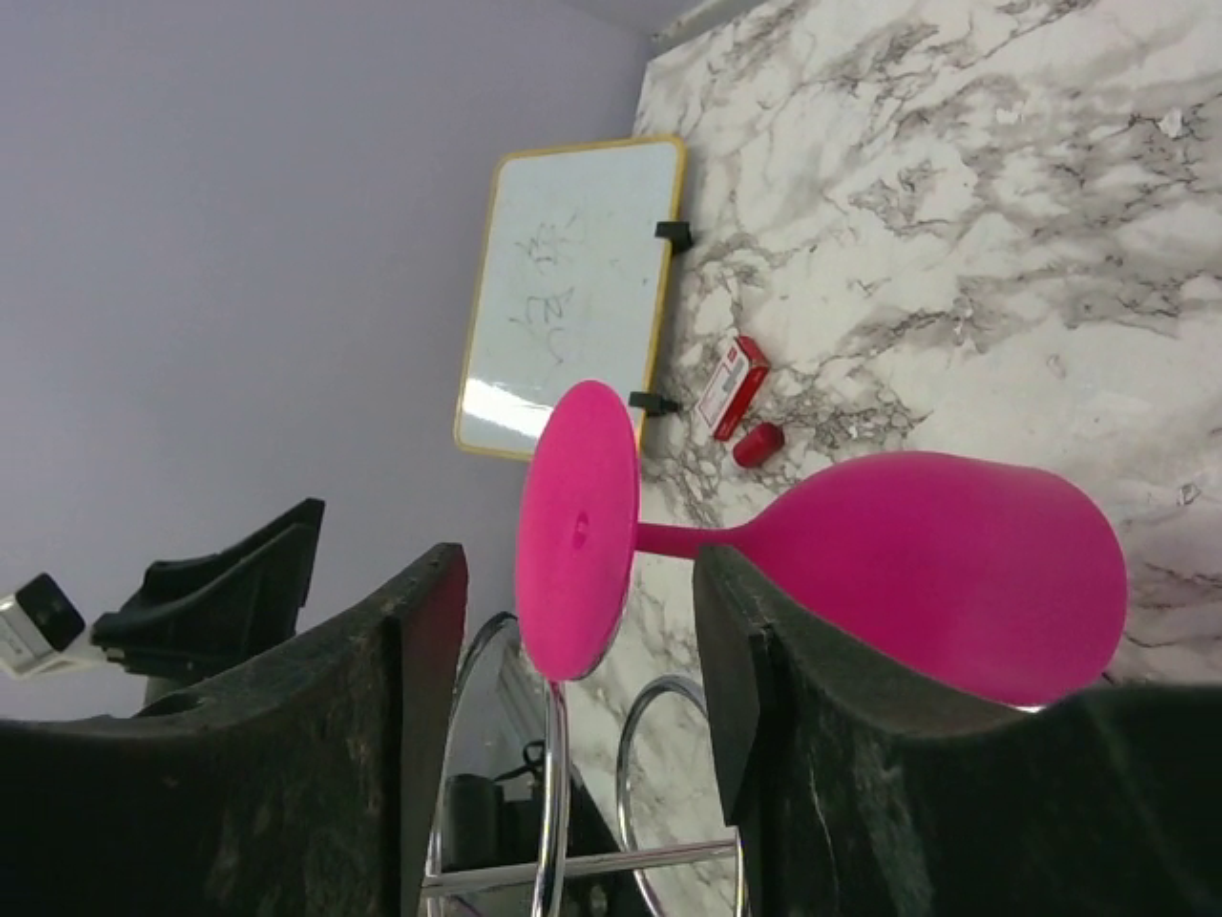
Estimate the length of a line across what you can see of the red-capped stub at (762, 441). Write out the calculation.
True span ~ 3.8 cm
Edge pixels: (737, 462), (780, 428)
Span in the image = sqrt((780 - 737)**2 + (462 - 428)**2) = 55 px
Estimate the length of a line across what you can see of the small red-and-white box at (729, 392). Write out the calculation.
True span ~ 6.9 cm
Edge pixels: (710, 429), (755, 345)
Span in the image = sqrt((755 - 710)**2 + (429 - 345)**2) = 95 px
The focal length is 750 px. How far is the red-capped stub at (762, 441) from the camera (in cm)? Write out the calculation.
Depth = focal length * true span / span in the image = 750 * 3.8 / 55 = 51.8 cm
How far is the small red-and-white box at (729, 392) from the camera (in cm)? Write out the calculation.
Depth = focal length * true span / span in the image = 750 * 6.9 / 95 = 54.5 cm
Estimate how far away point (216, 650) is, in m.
0.420
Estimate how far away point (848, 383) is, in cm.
45.2
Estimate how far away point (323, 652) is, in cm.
8.9
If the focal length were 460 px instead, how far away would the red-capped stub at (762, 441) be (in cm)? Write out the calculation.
Depth = focal length * true span / span in the image = 460 * 3.8 / 55 = 31.8 cm
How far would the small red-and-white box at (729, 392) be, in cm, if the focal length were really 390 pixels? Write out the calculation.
Depth = focal length * true span / span in the image = 390 * 6.9 / 95 = 28.3 cm
